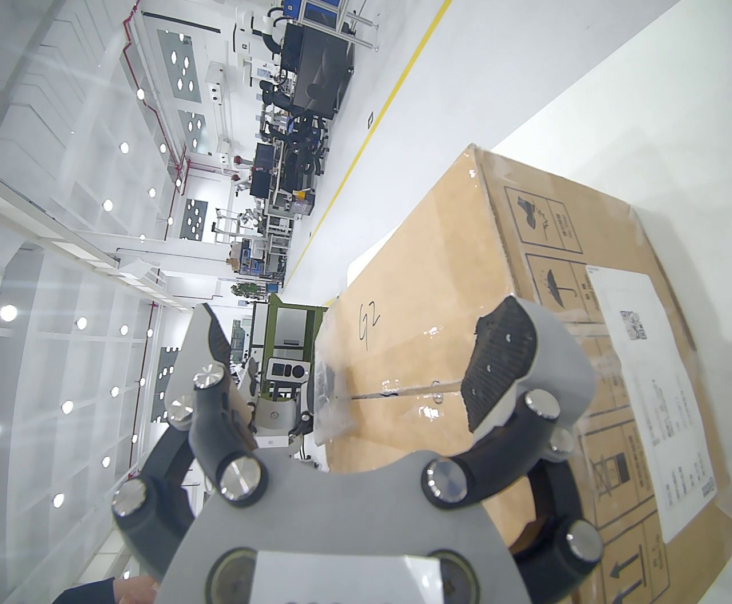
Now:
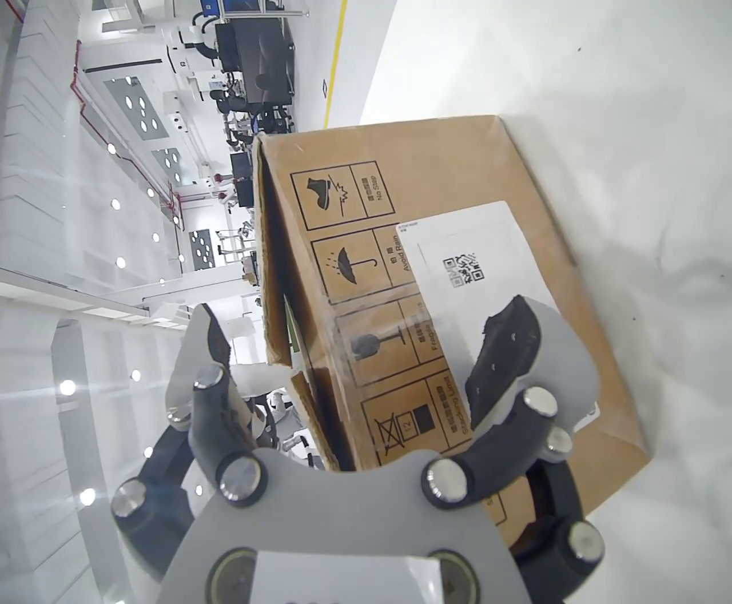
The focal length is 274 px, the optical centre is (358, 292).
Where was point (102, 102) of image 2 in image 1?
[148, 47]
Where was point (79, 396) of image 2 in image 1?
[17, 325]
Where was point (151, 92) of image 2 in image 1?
[199, 56]
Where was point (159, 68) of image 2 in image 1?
[215, 38]
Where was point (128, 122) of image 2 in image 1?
[166, 75]
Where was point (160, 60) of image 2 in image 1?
[219, 31]
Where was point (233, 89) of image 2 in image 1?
[282, 86]
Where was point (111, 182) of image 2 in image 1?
[127, 125]
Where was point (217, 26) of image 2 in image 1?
[289, 25]
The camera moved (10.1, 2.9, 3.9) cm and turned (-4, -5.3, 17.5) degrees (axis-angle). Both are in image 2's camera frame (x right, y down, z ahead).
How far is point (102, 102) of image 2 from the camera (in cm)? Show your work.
Match in image 1: (148, 47)
Lens distortion: too large to triangulate
Depth ≈ 446.4 cm
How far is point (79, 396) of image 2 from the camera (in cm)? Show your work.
Match in image 1: (17, 325)
Lens distortion: too large to triangulate
Depth ≈ 378.6 cm
